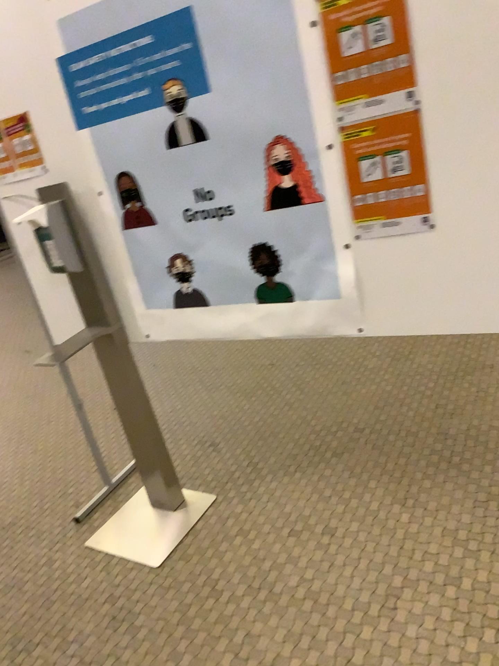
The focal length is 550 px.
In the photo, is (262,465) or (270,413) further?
(270,413)

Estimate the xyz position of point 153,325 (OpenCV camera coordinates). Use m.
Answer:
(-0.33, 0.00, 1.94)

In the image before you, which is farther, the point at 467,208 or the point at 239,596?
the point at 239,596

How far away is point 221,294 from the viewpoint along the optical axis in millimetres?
1764

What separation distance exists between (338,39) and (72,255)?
3.63 ft

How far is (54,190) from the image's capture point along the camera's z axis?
1.89 metres

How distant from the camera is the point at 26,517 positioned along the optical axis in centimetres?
252

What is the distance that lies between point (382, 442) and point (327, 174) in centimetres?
135

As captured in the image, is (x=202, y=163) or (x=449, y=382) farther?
(x=449, y=382)

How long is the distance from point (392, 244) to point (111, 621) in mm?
1491

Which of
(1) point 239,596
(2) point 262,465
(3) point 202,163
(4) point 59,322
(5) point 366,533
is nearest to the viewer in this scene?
(3) point 202,163

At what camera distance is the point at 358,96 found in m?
1.35

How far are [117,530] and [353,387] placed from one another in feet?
4.47

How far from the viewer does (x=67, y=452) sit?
9.90 ft

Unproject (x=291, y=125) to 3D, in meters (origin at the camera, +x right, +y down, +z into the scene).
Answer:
(0.11, -0.53, 1.45)

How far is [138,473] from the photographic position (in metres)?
2.37

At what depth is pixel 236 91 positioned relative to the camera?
1479 mm

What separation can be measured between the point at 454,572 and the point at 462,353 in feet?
4.68

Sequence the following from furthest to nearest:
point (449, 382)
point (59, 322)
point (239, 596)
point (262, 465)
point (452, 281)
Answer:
point (449, 382) → point (262, 465) → point (59, 322) → point (239, 596) → point (452, 281)

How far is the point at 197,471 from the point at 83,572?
2.12ft

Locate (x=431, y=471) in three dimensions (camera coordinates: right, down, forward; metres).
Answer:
(0.71, 0.56, 2.13)

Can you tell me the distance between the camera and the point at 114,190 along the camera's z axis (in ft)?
5.87

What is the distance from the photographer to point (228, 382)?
3.33 m
